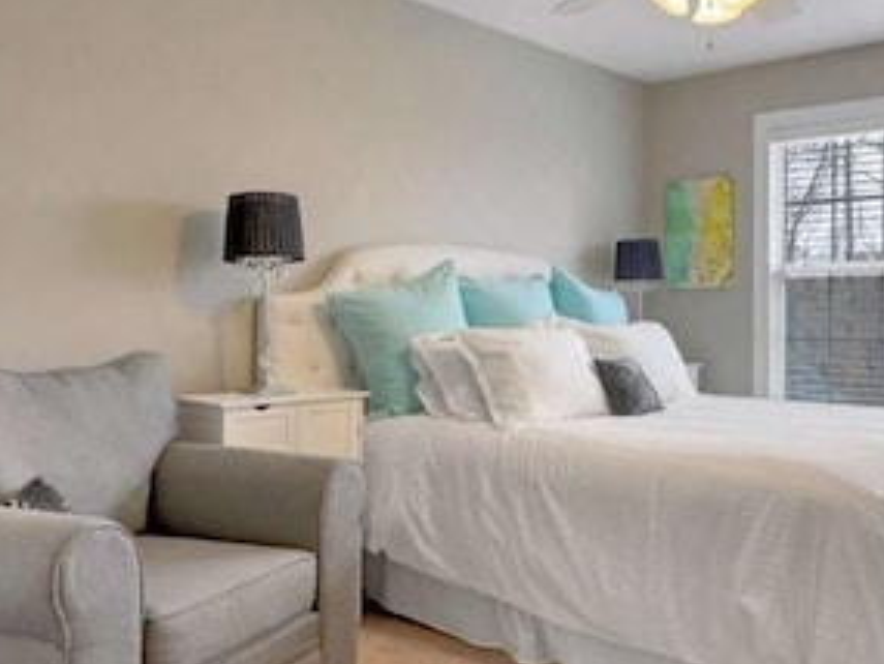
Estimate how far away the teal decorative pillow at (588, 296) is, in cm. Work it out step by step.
Opposite edges: (548, 286), (629, 319)
Actual size ≈ 40.8 cm
Apparent size = √((629 - 548)² + (319 - 286)²) = 87 px
Focal length ≈ 920 px
Distance = focal length × actual size / apparent size = 920 × 40.8 / 87 = 431.4 cm
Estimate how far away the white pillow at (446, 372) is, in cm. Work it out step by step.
Opposite edges: (433, 335), (459, 421)
Actual size ≈ 31.3 cm
Apparent size = √((459 - 433)² + (421 - 335)²) = 90 px
Distance = focal length × actual size / apparent size = 920 × 31.3 / 90 = 320.0 cm
